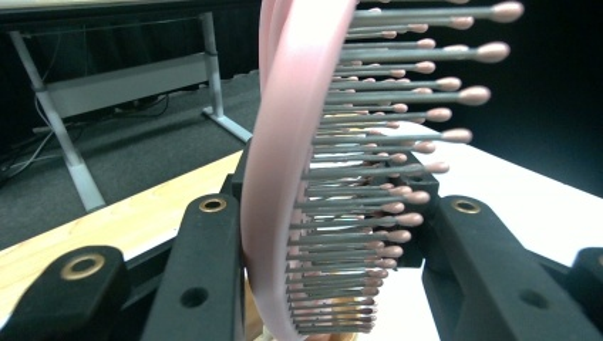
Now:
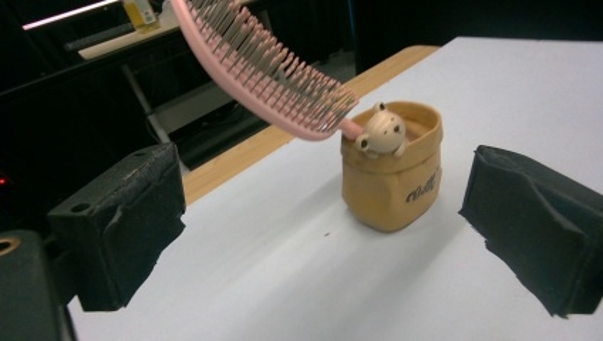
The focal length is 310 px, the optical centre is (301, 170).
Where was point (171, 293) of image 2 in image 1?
out of view
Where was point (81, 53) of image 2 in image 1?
out of view
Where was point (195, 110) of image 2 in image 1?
[106, 96]
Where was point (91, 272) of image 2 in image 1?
on the gripper
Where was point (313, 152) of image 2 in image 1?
hidden
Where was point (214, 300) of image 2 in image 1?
out of view
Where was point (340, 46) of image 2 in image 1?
hidden
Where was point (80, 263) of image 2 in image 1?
on the gripper
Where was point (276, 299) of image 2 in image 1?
out of view
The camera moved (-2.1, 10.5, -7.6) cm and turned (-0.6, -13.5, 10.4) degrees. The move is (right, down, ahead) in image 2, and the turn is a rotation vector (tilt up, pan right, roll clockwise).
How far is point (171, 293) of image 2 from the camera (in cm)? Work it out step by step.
Match in image 1: out of view, so can't triangulate
Depth ≈ 25.4 cm
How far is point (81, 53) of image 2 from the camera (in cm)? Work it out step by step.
Match in image 1: out of view, so can't triangulate
Depth ≈ 102.6 cm
